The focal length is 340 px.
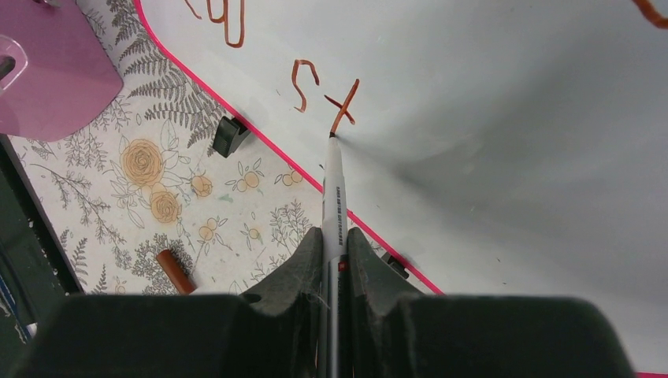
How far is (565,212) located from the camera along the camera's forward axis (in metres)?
0.13

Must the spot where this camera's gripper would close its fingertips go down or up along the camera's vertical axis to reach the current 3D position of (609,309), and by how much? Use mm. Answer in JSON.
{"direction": "down", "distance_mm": 31}

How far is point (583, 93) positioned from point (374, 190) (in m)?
0.11

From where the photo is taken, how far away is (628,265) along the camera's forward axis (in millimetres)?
124

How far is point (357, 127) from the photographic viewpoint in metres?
0.17

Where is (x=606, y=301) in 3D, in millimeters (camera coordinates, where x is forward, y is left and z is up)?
(143, -114, -46)

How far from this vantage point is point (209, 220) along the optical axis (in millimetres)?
277

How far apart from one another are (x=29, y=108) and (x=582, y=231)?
34.5 centimetres

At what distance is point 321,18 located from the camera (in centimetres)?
13.7

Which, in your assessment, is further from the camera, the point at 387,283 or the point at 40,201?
the point at 40,201

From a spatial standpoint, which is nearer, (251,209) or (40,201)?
(251,209)

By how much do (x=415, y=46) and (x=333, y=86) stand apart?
0.05 metres

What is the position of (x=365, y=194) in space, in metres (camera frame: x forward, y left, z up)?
(0.203, -0.017, -0.001)

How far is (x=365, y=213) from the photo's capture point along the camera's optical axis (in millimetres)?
219

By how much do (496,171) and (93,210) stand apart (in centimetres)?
32.3

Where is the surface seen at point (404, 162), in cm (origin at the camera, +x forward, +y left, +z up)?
(16.3, -3.2, 1.5)

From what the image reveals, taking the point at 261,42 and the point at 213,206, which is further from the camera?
the point at 213,206

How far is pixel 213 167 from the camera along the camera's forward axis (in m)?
0.27

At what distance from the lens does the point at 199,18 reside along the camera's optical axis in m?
0.19

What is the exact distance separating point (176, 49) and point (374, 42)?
0.16 meters

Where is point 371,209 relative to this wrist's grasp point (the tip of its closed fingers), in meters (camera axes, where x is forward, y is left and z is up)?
(0.061, -0.022, 0.008)

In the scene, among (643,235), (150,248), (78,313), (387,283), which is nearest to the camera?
(78,313)

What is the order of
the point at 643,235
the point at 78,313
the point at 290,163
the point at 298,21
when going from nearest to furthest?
the point at 78,313 < the point at 643,235 < the point at 298,21 < the point at 290,163

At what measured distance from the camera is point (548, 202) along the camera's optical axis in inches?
5.02

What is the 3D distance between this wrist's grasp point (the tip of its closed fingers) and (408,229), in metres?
0.07

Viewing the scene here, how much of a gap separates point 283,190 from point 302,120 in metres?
0.08

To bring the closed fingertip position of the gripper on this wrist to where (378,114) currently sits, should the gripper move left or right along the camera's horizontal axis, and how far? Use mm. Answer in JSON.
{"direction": "right", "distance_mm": 19}
